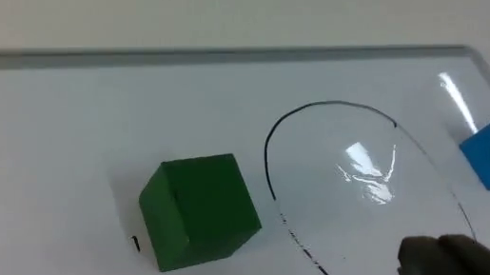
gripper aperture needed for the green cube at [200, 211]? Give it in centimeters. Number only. 6.7
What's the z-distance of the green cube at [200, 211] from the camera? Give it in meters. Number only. 0.328
